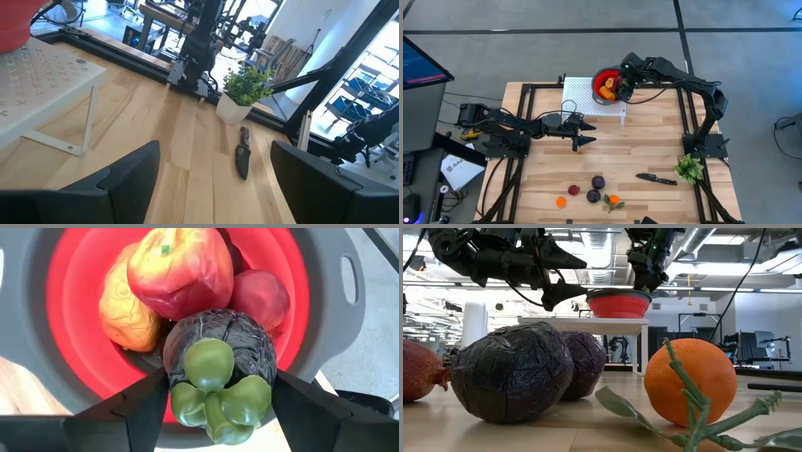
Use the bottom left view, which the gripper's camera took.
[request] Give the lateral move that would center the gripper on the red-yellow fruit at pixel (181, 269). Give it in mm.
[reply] 19 millimetres to the left
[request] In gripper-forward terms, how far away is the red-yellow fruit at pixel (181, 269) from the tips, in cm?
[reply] around 0.6 centimetres
